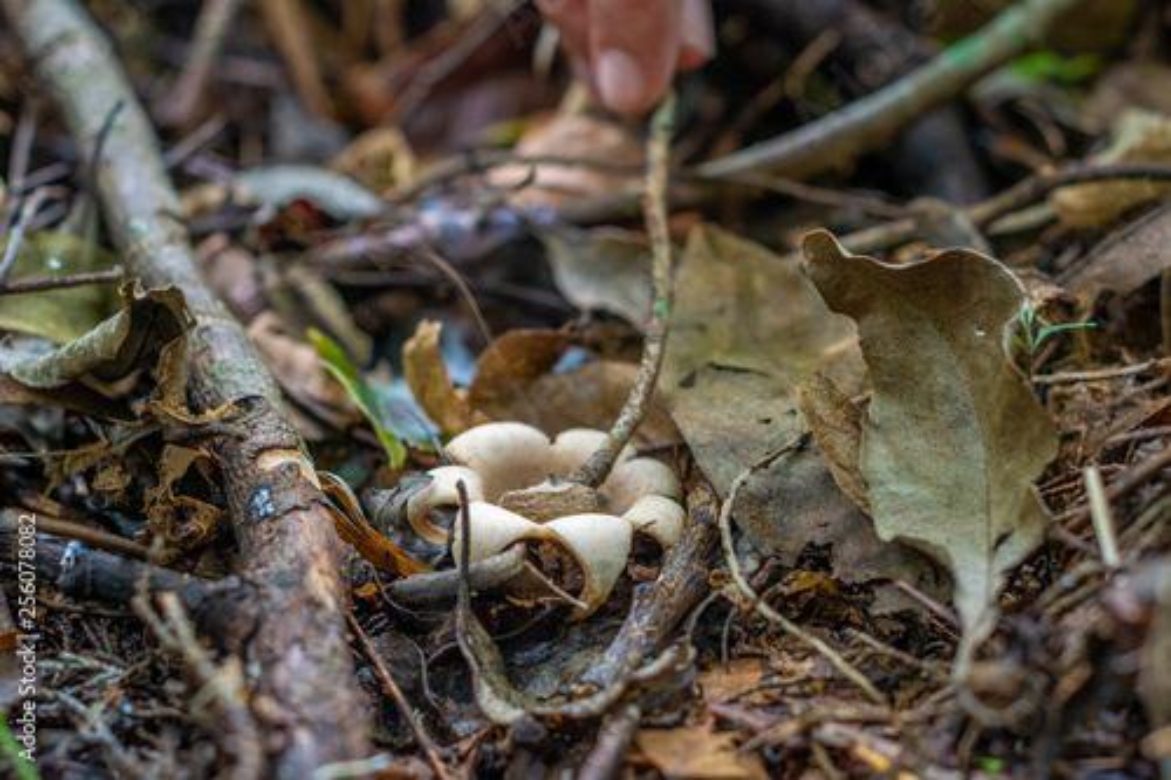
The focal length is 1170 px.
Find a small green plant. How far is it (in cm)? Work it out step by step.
Location: (1038, 336)
Edge pixels: (1017, 345), (1094, 324)
Span in the image = √((1094 − 1017)² + (345 − 324)²) = 80 px
Actual span ≈ 1.6 cm
Depth = focal length × actual span / span in the image = 1170 × 1.6 / 80 = 23.4 cm
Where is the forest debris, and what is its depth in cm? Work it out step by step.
Location: (947, 415)
Edge pixels: (905, 265), (994, 626)
Span in the image = √((994 − 905)² + (626 − 265)²) = 372 px
Actual span ≈ 6.9 cm
Depth = focal length × actual span / span in the image = 1170 × 6.9 / 372 = 21.7 cm
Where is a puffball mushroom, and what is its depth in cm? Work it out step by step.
Location: (551, 502)
Edge pixels: (432, 479), (682, 523)
Span in the image = √((682 − 432)² + (523 − 479)²) = 254 px
Actual span ≈ 5.0 cm
Depth = focal length × actual span / span in the image = 1170 × 5.0 / 254 = 23.0 cm
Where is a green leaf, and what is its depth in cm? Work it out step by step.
Location: (359, 394)
Edge pixels: (312, 329), (403, 464)
Span in the image = √((403 − 312)² + (464 − 329)²) = 163 px
Actual span ≈ 3.9 cm
Depth = focal length × actual span / span in the image = 1170 × 3.9 / 163 = 28.0 cm
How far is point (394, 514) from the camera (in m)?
0.231
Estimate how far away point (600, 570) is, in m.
0.216
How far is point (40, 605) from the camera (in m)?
0.218
